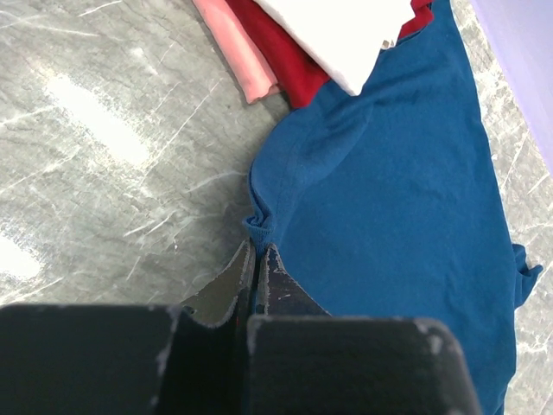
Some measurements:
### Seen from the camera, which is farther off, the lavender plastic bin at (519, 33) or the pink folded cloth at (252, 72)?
lavender plastic bin

